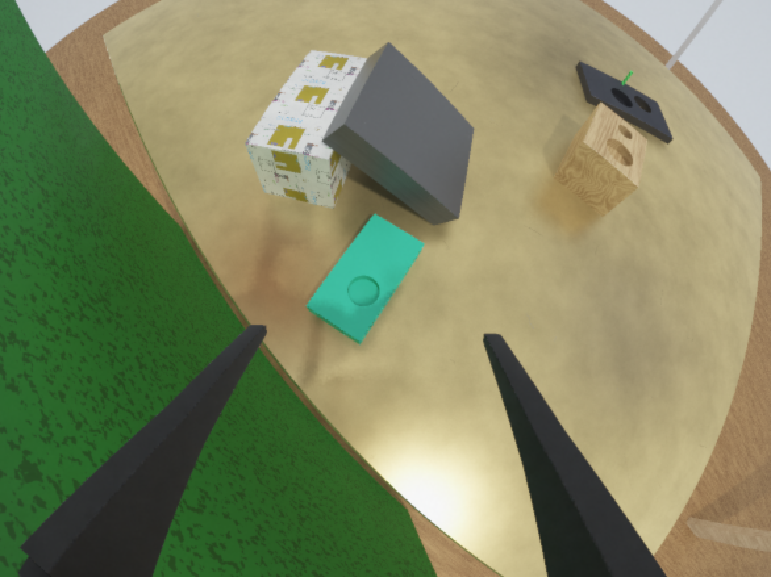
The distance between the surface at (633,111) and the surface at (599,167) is 0.254 m.
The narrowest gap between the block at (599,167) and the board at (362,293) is 0.181 m.
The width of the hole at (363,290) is 0.024 m.
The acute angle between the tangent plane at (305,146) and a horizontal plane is 1 deg.
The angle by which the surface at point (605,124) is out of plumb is 90 deg.
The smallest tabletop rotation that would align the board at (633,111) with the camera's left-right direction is 11 deg.
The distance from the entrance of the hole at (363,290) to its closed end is 0.009 m.
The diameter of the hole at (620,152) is 0.036 m.
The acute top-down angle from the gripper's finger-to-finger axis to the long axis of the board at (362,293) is 60 deg.
